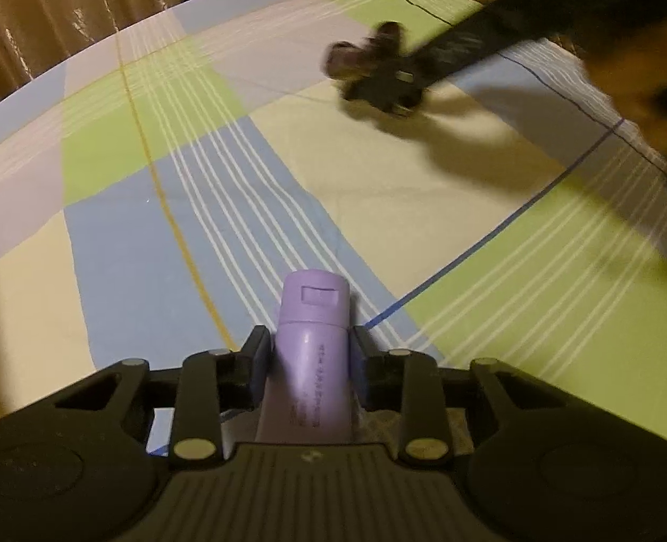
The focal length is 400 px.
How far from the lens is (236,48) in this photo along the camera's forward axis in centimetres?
30.8

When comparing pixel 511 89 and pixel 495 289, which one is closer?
pixel 495 289

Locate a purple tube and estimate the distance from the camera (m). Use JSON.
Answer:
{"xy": [313, 353], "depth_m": 0.134}

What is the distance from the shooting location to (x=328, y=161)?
228 mm

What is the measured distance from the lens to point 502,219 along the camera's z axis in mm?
200

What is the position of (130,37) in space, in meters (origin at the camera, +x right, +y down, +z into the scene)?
(-0.232, -0.266, 0.354)

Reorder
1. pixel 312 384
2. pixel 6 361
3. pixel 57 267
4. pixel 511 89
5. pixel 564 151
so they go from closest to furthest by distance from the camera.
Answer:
pixel 312 384
pixel 6 361
pixel 57 267
pixel 564 151
pixel 511 89

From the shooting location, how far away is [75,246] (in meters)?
0.208

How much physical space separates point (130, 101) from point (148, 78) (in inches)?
1.31

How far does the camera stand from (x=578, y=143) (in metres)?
0.228

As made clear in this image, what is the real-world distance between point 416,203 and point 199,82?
8.17 inches

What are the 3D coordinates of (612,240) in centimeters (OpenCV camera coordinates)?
(16.2, -1.4, 18.8)

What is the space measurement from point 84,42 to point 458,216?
4.516ft

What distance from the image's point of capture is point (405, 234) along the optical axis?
0.199 meters

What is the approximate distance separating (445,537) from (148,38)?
1.546ft

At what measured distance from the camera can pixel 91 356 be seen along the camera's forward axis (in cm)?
17.2

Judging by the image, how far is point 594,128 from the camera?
0.235 meters

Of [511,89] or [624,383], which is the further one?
[511,89]

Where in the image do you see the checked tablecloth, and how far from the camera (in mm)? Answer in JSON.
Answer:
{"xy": [211, 231], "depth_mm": 208}

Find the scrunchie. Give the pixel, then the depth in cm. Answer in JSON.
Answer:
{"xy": [361, 49], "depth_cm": 19.4}
